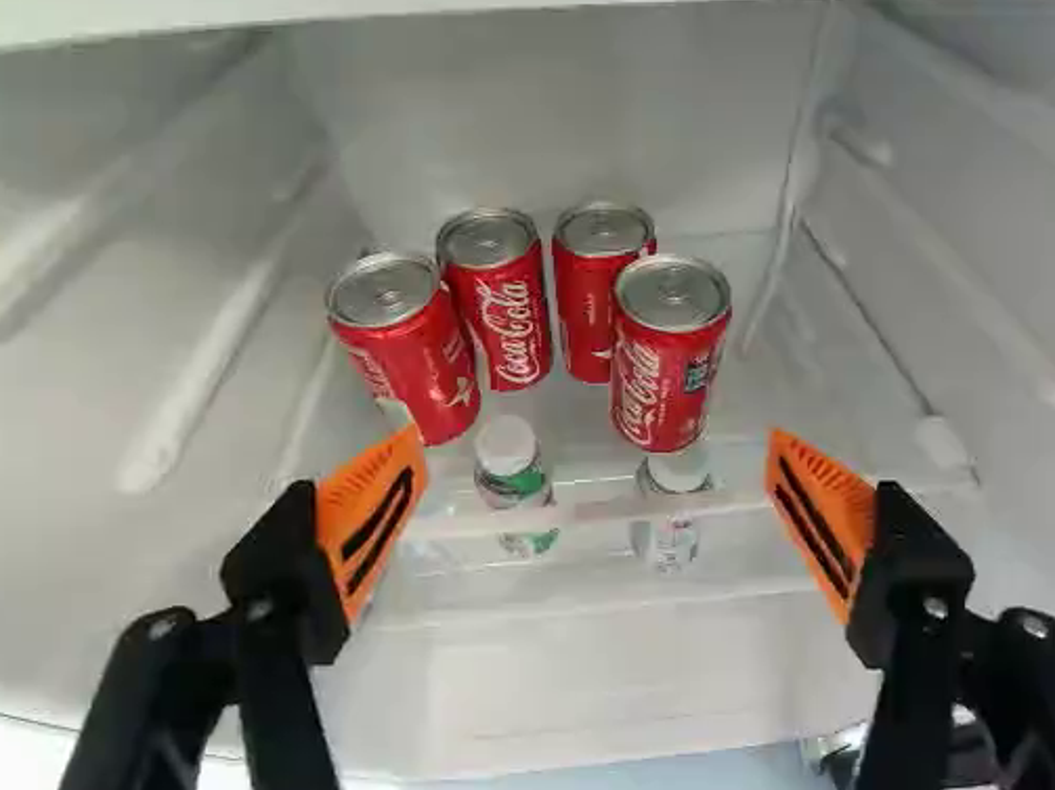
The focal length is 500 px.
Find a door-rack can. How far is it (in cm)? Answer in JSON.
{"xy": [600, 237], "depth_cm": 26.5}
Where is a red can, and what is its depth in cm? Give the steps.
Location: (674, 302)
Edges: (614, 351), (719, 355)
Apparent size = √((719 − 614)² + (355 − 351)²) = 105 px
Real size ≈ 4.9 cm
Distance = focal length × real size / apparent size = 500 × 4.9 / 105 = 23.3 cm
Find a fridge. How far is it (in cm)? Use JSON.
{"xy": [907, 72], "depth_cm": 29.7}
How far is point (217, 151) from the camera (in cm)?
25.5
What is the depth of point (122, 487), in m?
0.192
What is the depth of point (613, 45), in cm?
34.8
